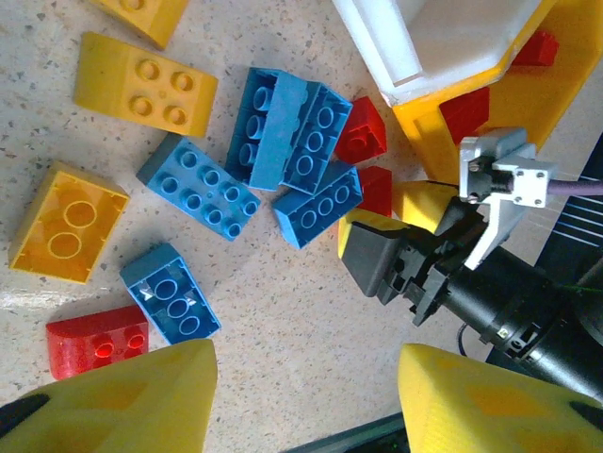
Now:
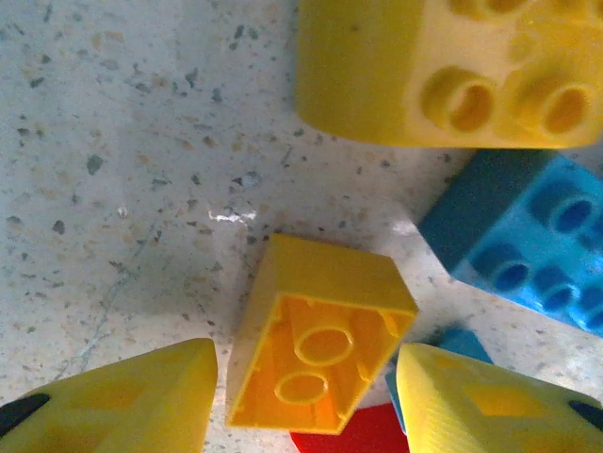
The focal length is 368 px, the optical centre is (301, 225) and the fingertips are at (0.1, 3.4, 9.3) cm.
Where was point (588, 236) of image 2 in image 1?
[201, 175]
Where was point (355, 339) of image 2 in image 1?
[97, 212]
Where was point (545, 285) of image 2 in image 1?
[187, 195]
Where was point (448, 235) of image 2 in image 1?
[147, 173]
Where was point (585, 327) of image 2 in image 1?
[210, 222]
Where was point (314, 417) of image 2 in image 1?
[70, 270]
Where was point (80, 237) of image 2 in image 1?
out of view
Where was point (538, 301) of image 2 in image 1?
[185, 203]
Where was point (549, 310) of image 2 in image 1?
[191, 207]
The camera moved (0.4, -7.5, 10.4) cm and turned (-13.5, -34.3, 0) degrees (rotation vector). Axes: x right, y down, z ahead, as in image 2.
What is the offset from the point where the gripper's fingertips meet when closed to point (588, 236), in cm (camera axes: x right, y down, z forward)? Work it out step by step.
In image 1: (201, 175)
Lens distortion: small
With the camera's turn undone = (201, 175) rotated by (13.5, 34.3, 0) degrees = (430, 77)
Parallax in y = 77 - 236 = -159 px
Pixels from centre = 77 - 225 = -148 px
Depth = (focal length * move down - pixels from centre * move ahead) / parallax = (368 * (-7.5) - (-148) * 10.4) / (-159) = (-2760 - (-1539.2)) / (-159) = -1220.8 / (-159) = 7.7 cm
Right of the camera = (x - centre x) * depth / focal length = (588 - 301) * 7.7 / 368 = 6.0 cm
Down from the camera = (y - centre y) * depth / focal length = (236 - 225) * 7.7 / 368 = 0.2 cm
Offset = (right, down, depth) - fingertips = (6.0, 0.2, 7.7) - (0.1, 3.4, 9.3) = (5.9, -3.2, -1.6) cm
Between the fingers? no
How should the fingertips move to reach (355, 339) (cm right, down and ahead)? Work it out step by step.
In image 1: (97, 212)
Lens distortion: small
With the camera's turn undone = (97, 212) rotated by (13.5, 34.3, 0) degrees = (334, 128)
Parallax in y = 128 - 339 = -211 px
Pixels from centre = 128 - 225 = -97 px
Depth = (focal length * move down - pixels from centre * move ahead) / parallax = (368 * (-7.5) - (-97) * 10.4) / (-211) = (-2760 - (-1008.8)) / (-211) = -1751.2 / (-211) = 8.3 cm
Right of the camera = (x - centre x) * depth / focal length = (355 - 301) * 8.3 / 368 = 1.2 cm
Down from the camera = (y - centre y) * depth / focal length = (339 - 225) * 8.3 / 368 = 2.6 cm
Offset = (right, down, depth) - fingertips = (1.2, 2.6, 8.3) - (0.1, 3.4, 9.3) = (1.1, -0.8, -1.0) cm
Between the fingers? maybe
